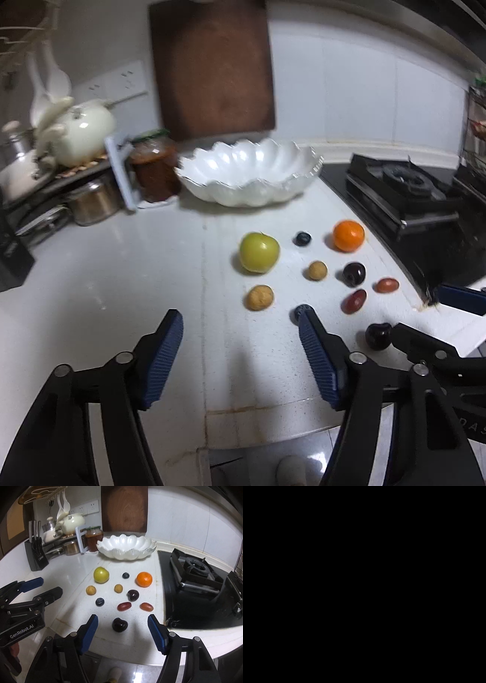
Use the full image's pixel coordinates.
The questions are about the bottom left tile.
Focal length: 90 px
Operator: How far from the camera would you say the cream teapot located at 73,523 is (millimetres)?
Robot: around 370 mm
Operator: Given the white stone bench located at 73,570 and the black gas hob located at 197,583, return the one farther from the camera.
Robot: the white stone bench
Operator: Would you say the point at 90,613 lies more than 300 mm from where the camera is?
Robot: no
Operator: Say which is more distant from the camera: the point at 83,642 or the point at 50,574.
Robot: the point at 50,574
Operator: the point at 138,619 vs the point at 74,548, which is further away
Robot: the point at 74,548
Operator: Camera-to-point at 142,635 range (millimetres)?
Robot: around 165 mm
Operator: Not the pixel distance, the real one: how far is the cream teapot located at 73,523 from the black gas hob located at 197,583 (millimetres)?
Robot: around 644 mm
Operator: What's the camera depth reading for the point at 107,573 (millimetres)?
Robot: around 262 mm
